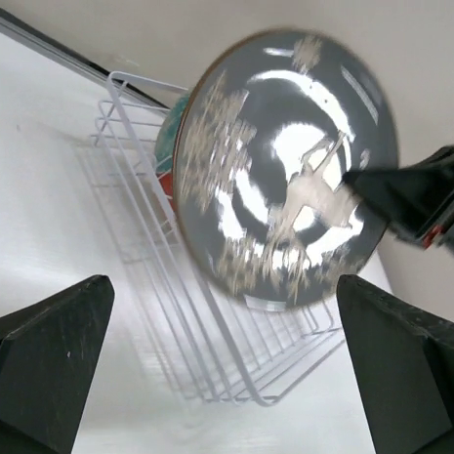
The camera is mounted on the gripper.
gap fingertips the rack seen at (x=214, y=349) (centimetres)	35
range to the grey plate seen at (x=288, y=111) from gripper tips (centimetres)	19
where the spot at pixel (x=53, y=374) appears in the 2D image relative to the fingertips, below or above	below
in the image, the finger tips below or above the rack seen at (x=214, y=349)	above
